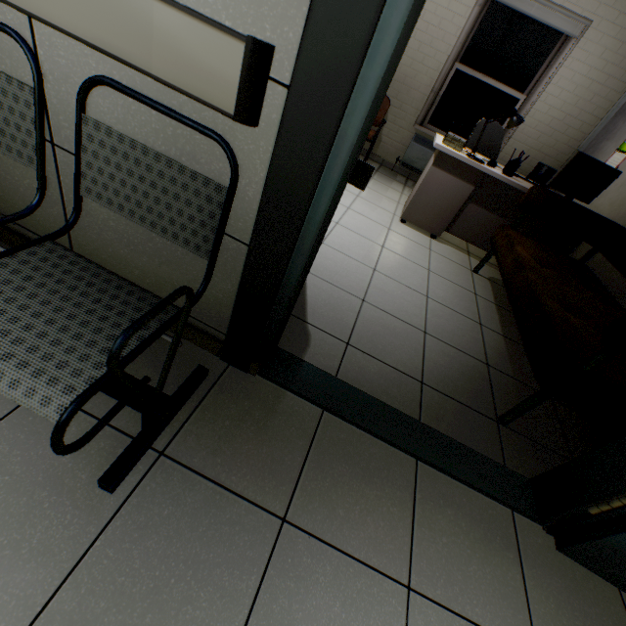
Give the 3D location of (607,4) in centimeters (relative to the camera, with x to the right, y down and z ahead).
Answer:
(346, -362, 368)

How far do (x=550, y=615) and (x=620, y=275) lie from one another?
273cm

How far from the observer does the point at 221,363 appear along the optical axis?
1.49m

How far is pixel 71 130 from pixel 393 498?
72.8 inches

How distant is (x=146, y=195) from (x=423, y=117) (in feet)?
16.9

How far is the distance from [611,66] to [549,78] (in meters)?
0.67

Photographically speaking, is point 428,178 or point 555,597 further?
point 428,178

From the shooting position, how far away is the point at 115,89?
2.90ft

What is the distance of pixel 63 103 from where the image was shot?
40.7 inches

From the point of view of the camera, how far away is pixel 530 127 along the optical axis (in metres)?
4.50

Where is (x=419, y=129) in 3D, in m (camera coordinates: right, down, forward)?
(1.64, -2.84, 4.84)

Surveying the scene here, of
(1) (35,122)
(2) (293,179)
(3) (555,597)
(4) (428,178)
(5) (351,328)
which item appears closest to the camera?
(2) (293,179)

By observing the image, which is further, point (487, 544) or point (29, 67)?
point (487, 544)

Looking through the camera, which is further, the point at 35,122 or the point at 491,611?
the point at 491,611

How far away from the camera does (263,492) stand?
116 cm

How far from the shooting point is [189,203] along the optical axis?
3.22 feet

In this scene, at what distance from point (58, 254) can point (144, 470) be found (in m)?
0.77

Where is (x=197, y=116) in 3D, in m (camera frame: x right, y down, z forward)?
(-0.34, -0.58, 0.92)

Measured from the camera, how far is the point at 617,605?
1.33 meters

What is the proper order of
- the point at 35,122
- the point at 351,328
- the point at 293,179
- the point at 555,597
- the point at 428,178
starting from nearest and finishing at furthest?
the point at 293,179, the point at 35,122, the point at 555,597, the point at 351,328, the point at 428,178

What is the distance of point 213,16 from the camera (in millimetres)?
771

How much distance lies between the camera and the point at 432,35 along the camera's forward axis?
4285 millimetres

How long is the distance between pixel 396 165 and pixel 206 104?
16.9 ft
